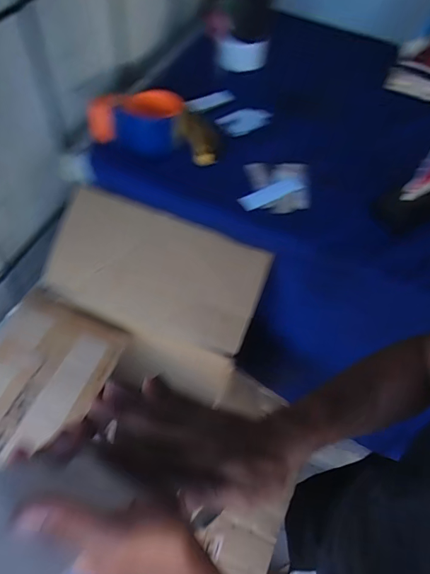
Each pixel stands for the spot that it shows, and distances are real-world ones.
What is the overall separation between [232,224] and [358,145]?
1.260 feet

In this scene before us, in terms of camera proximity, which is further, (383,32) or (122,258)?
(383,32)

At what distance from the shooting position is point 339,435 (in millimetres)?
367

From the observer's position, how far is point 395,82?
854 millimetres

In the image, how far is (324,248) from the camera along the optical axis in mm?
651

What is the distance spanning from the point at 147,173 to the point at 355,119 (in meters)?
0.446

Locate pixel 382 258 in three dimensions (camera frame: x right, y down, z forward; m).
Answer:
(0.260, -0.038, 0.645)

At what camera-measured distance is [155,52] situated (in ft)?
2.863

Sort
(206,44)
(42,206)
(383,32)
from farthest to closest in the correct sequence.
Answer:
(383,32), (206,44), (42,206)

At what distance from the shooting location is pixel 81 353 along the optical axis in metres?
0.650

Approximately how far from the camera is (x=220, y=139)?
76.7cm

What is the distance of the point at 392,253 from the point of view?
25.55 inches

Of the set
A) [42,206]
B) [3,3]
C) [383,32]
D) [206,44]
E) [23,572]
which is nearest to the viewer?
[23,572]

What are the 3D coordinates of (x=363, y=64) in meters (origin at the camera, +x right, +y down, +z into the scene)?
(0.292, -0.423, 0.877)

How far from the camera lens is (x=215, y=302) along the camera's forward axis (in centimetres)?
68.1

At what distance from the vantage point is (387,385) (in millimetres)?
392

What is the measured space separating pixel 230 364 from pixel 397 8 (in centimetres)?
102.7

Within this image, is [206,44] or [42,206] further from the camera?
[206,44]

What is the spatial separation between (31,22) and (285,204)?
423 mm

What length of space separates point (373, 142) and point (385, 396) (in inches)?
24.93

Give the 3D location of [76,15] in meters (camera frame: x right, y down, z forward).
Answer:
(-0.200, -0.384, 0.675)

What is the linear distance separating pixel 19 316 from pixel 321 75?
754 millimetres

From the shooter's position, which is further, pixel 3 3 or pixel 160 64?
pixel 160 64
